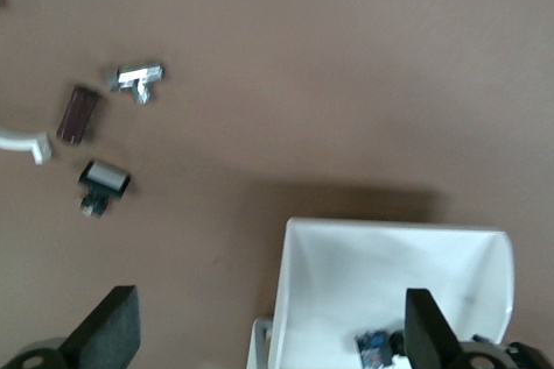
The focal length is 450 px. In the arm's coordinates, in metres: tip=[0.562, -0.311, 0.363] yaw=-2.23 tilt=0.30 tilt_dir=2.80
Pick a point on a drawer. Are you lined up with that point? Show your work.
Drawer: at (390, 264)
Going straight down, the gripper lands at: (257, 78)
Offset right in the image ~ 0.140 m
Offset up in the image ~ -0.205 m
Image right, in the arm's axes = (cos(yaw), sin(yaw)) = (cos(-2.23), sin(-2.23)) = (-0.612, -0.790)
Image up, in the arm's axes = (-sin(yaw), cos(yaw)) = (0.790, -0.612)
Move = offset right * image right + offset up * image up = 0.140 * (-0.612, -0.790) + (-0.205) * (0.790, -0.612) = (-0.248, 0.015) m
Goal = tip + move = (0.562, -0.311) + (-0.248, 0.015) = (0.314, -0.296) m
Length of the move = sqrt((-0.248)**2 + 0.015**2) = 0.248 m
Lined up (within 0.02 m)? 0.248 >= 0.02, so no
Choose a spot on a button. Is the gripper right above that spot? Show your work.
Button: at (372, 346)
Going straight down, the gripper lands at: (257, 78)
Offset right in the image ~ 0.123 m
Offset up in the image ~ -0.321 m
Image right, in the arm's axes = (cos(yaw), sin(yaw)) = (cos(-2.23), sin(-2.23)) = (-0.612, -0.790)
Image up, in the arm's axes = (-sin(yaw), cos(yaw)) = (0.790, -0.612)
Move = offset right * image right + offset up * image up = 0.123 * (-0.612, -0.790) + (-0.321) * (0.790, -0.612) = (-0.329, 0.099) m
Goal = tip + move = (0.562, -0.311) + (-0.329, 0.099) = (0.233, -0.212) m
Length of the move = sqrt((-0.329)**2 + 0.099**2) = 0.344 m
Lined up (within 0.02 m)? 0.344 >= 0.02, so no
